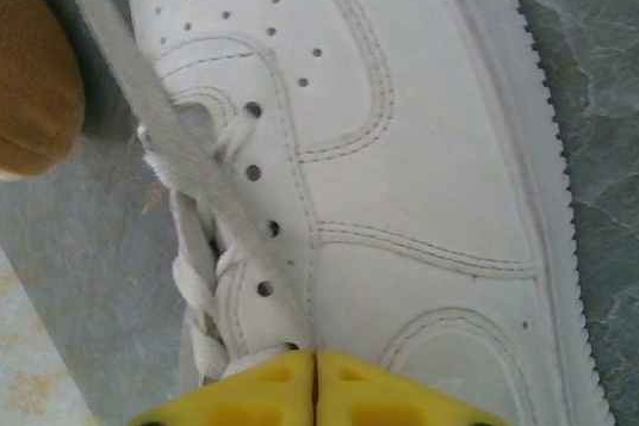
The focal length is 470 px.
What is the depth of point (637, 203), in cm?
11.8
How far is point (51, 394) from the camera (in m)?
0.590
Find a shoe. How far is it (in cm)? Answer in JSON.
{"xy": [378, 189], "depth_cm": 10.0}
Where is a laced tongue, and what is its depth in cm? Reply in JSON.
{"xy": [192, 177], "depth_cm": 10.7}
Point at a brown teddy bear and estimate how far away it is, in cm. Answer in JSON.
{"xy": [7, 94], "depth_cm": 22.1}
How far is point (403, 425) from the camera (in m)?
0.073
